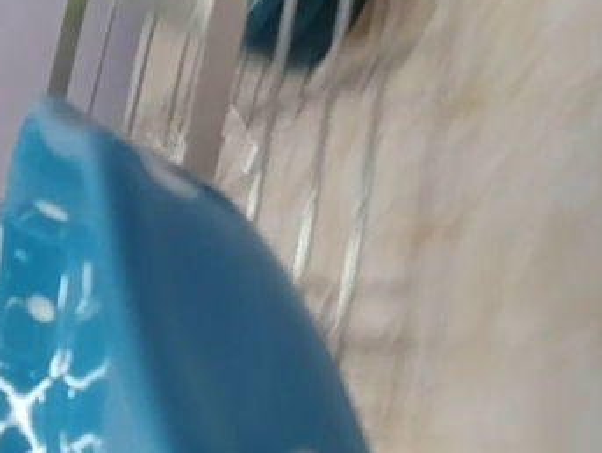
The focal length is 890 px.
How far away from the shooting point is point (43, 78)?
2.785 ft

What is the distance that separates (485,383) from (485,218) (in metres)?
0.064

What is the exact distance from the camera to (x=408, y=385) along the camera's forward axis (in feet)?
1.200

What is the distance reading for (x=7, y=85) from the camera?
0.831m

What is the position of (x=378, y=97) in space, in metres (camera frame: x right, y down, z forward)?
(0.038, -0.063, 0.433)

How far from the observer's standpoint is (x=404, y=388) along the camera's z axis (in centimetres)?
36.7

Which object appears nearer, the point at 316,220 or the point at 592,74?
the point at 592,74

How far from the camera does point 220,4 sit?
31.9cm

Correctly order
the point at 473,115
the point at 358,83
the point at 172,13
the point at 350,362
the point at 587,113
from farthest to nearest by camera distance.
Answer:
the point at 172,13 → the point at 358,83 → the point at 350,362 → the point at 473,115 → the point at 587,113

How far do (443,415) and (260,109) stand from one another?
0.272m

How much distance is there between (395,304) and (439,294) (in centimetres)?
3.1

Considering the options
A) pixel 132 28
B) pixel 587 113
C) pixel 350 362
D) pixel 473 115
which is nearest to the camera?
pixel 587 113

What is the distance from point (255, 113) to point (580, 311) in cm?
31.4

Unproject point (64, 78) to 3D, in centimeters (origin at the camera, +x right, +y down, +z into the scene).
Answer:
(-16.0, -10.0, 59.1)

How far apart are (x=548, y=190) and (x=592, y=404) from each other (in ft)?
0.263

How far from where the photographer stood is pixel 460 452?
32.8 cm

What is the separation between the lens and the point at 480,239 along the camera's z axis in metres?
0.343

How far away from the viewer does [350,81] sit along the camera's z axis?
0.462 m

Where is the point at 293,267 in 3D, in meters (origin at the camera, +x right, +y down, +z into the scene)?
(-0.004, 0.022, 0.477)

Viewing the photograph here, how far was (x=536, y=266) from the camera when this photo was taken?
1.024 feet

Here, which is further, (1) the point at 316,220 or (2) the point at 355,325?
(1) the point at 316,220

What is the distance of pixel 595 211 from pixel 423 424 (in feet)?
0.377

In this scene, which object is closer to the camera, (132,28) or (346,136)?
(346,136)
